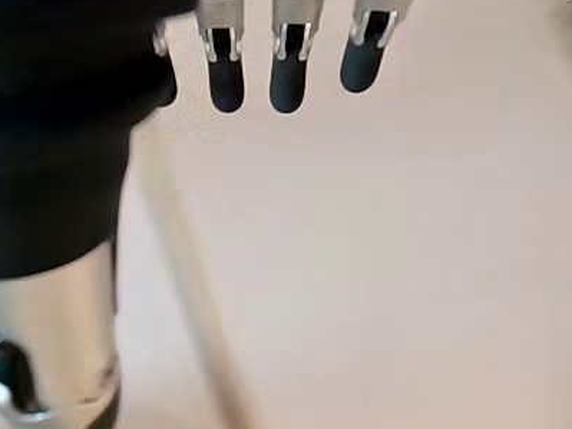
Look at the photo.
- Distance from camera: which is greater, the surface at (559, 82) or the surface at (293, 177)?
- From the camera's viewpoint, the farther of the surface at (559, 82) and the surface at (293, 177) is the surface at (559, 82).
- How much is the distance from the surface at (569, 392) to the surface at (542, 234)? [millimeters]
- The surface at (542, 234) lies at a distance from the surface at (569, 392) of about 227 mm.
- what depth is the surface at (142, 55) at
[millimeters]
- The surface at (142, 55) is at a depth of 95 mm.
